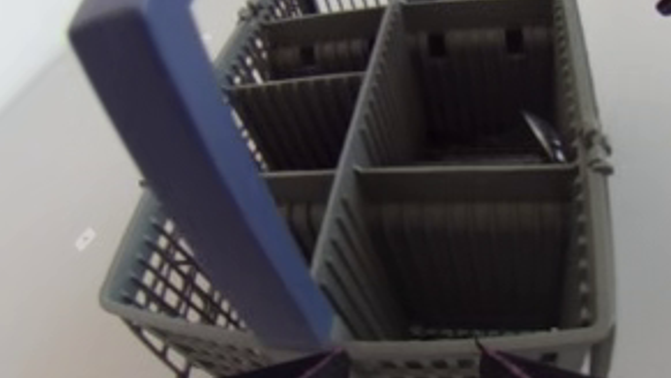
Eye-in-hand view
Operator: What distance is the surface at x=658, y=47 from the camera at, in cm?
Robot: 31.6
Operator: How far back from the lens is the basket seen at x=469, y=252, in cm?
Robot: 19.8
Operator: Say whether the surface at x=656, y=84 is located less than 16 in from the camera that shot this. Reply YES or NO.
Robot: YES.
